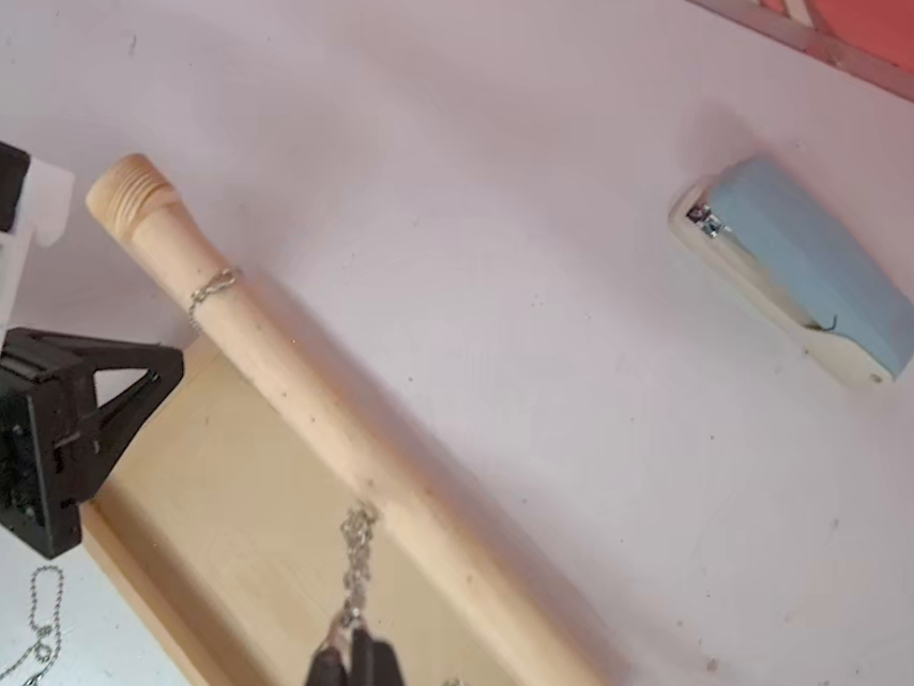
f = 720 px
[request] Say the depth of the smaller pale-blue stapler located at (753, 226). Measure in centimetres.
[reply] About 41.6 cm.
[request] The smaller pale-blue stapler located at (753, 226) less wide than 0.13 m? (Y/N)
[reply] Y.
